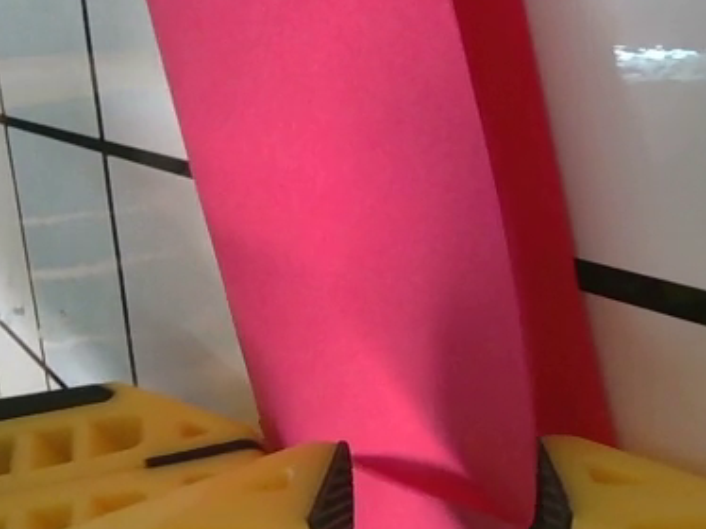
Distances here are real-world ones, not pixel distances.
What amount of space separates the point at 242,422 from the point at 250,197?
0.212 feet

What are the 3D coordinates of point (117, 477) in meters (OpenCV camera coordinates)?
(-0.045, 0.040, 0.151)

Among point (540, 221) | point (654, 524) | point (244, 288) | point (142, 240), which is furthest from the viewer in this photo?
point (142, 240)

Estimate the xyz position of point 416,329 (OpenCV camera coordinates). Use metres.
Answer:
(0.009, 0.009, 0.106)

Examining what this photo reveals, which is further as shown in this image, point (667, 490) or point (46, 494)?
point (46, 494)

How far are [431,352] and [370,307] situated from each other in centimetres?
1.4

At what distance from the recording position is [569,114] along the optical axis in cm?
8.5

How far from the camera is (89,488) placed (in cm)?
14.9

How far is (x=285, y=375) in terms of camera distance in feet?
0.466

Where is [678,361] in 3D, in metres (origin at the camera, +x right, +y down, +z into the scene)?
(0.036, 0.011, 0.081)

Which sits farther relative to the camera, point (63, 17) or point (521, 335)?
point (63, 17)

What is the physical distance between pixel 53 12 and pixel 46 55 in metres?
0.017

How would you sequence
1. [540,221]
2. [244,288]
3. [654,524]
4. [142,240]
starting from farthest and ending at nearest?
[142,240] → [244,288] → [540,221] → [654,524]

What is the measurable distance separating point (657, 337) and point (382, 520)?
6.2 centimetres

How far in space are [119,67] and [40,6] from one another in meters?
0.059

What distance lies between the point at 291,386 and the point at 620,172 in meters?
0.079

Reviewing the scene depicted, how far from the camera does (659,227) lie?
7.9 centimetres

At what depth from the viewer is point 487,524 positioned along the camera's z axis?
0.104 m

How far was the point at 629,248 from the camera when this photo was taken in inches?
3.26

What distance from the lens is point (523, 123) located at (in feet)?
0.292

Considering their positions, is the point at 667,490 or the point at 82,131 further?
the point at 82,131

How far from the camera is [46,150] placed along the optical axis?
9.90 inches

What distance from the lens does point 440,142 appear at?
92mm
